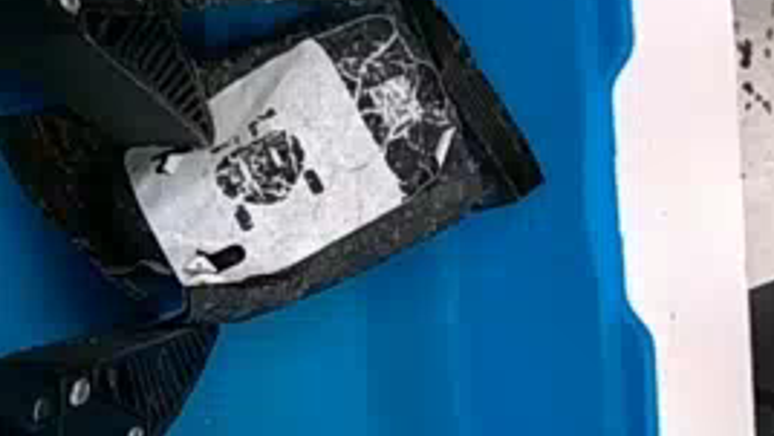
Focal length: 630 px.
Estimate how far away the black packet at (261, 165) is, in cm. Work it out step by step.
Actual size: about 12.6 cm
Endpoints: (74, 238), (486, 79)
Size in pixels = sqrt((486 - 74)^2 + (238 - 79)^2) = 442 px
Depth = focal length * actual size / size in pixels = 630 * 12.6 / 442 = 18.0 cm
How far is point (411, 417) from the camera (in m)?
0.24
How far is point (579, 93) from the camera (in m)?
0.19
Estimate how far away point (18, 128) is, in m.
0.16
